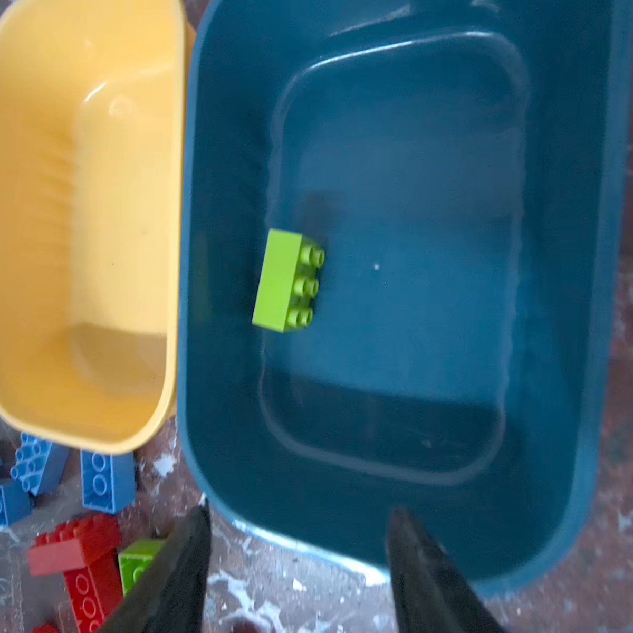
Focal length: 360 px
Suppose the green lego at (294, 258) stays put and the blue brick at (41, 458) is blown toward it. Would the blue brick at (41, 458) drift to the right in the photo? yes
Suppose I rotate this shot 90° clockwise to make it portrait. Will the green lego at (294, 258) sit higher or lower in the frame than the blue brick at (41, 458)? lower
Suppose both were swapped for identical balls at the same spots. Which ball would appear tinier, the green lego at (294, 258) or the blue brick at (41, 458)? the blue brick
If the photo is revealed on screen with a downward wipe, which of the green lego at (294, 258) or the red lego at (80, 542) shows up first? the green lego
